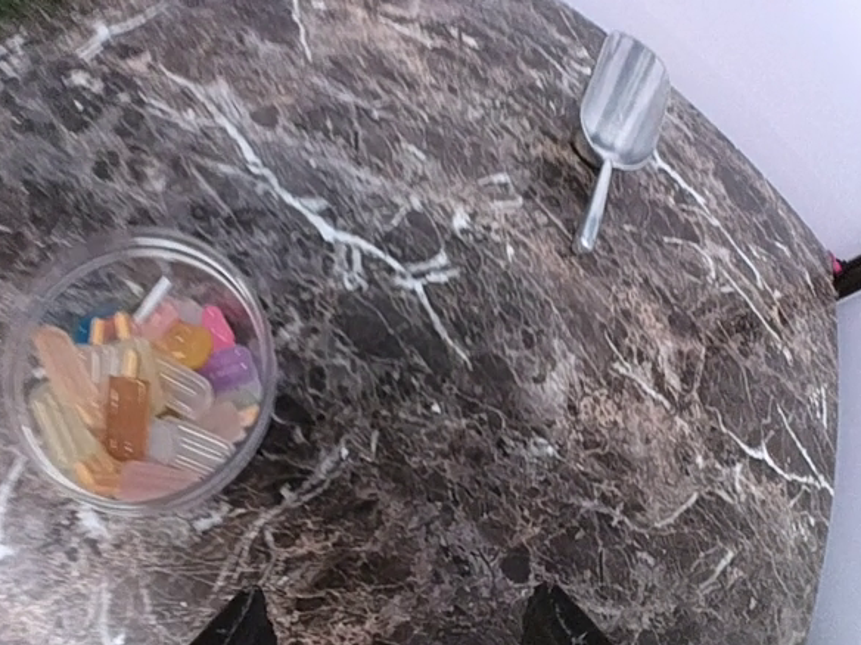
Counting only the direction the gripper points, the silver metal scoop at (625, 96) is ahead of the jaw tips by 260 mm.
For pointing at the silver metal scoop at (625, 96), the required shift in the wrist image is up.
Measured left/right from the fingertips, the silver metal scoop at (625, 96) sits 147 mm to the right.
